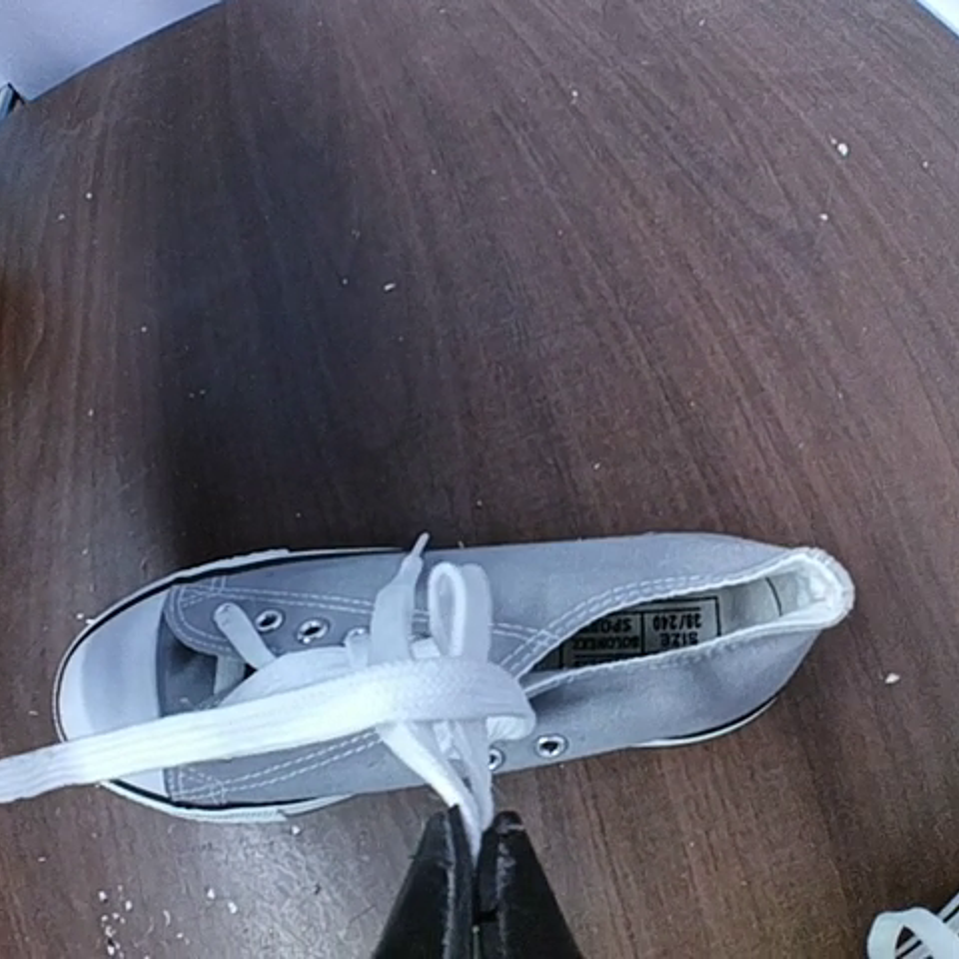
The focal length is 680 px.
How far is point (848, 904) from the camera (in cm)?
17.0
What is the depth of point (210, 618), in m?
0.197
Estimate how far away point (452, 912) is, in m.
0.065
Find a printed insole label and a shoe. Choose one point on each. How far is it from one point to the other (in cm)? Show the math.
Printed insole label: pixel (676, 624), depth: about 16.4 cm
Shoe: pixel (626, 650), depth: about 16.7 cm
Difference across the image: about 1.4 cm
Depth difference = 16.7 - 16.4 = 0.3 cm
Total distance = sqrt(difference across the image^2 + depth difference^2) = sqrt(1.4^2 + 0.3^2) = 1.4 cm
